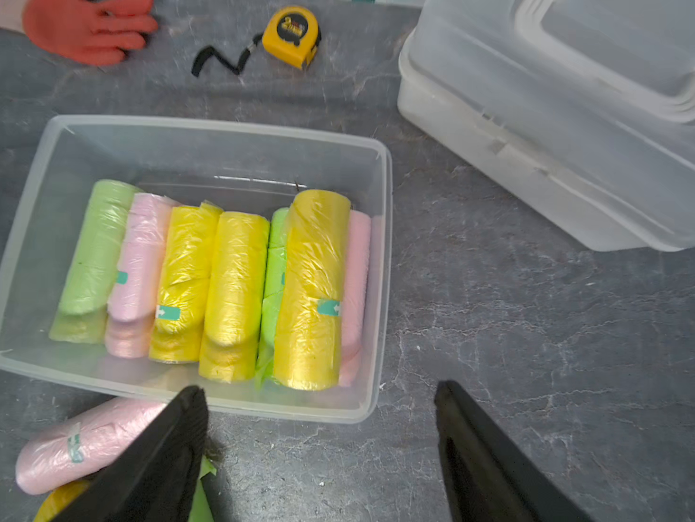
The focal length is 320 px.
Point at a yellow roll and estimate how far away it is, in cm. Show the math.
Position in the image: (307, 330)
Edge pixels: (283, 288), (343, 291)
Apparent size = sqrt((343 - 283)^2 + (291 - 288)^2) = 60 px
Actual size ≈ 4.4 cm
Distance from the camera = focal length * actual size / apparent size = 320 * 4.4 / 60 = 23.5 cm
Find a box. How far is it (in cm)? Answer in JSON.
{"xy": [244, 166], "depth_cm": 33.4}
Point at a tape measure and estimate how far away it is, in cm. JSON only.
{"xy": [292, 37], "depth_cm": 36.1}
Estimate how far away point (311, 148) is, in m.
0.276
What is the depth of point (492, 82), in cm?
24.7
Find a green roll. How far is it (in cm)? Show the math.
Position in the image: (79, 323)
Edge pixels: (72, 257), (116, 268)
Apparent size = sqrt((116 - 72)^2 + (268 - 257)^2) = 45 px
Actual size ≈ 4.1 cm
Distance from the camera = focal length * actual size / apparent size = 320 * 4.1 / 45 = 29.2 cm
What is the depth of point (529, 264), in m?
0.318
